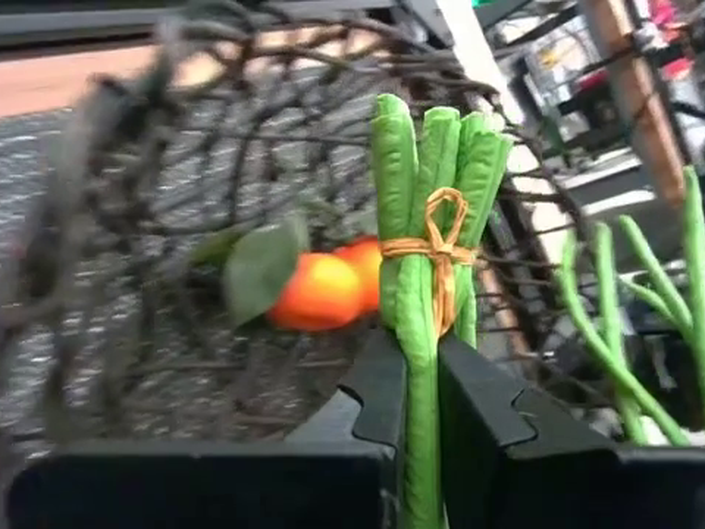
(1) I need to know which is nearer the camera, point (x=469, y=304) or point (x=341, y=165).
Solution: point (x=469, y=304)
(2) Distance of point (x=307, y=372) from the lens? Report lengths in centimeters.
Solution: 24.8
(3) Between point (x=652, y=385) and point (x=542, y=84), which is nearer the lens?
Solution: point (x=652, y=385)
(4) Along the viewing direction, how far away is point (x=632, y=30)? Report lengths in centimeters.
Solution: 114.0
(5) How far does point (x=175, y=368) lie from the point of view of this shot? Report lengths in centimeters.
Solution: 20.2
